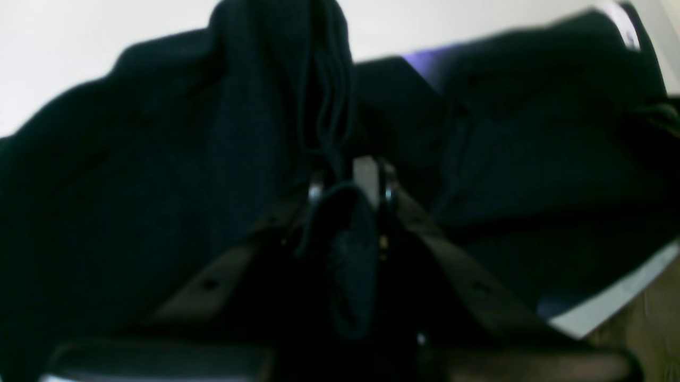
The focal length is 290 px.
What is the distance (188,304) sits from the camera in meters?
0.058

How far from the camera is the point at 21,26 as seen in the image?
0.165 metres

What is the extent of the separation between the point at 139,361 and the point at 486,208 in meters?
0.155

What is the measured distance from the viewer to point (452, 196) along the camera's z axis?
15.5cm

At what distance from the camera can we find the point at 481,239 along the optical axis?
154 mm

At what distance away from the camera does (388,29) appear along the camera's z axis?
20.5 cm

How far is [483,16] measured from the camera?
0.726 ft

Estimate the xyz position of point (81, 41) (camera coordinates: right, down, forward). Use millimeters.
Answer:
(-158, -92, 169)

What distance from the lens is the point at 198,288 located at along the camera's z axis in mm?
63

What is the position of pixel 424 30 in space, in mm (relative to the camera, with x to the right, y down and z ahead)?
(57, -119, 209)

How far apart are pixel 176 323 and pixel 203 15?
0.204m

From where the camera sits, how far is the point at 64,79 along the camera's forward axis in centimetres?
16.1

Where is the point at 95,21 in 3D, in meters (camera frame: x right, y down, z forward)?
(-0.154, -0.106, 0.174)

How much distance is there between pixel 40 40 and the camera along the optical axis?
0.541ft

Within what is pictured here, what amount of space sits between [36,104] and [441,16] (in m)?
0.262
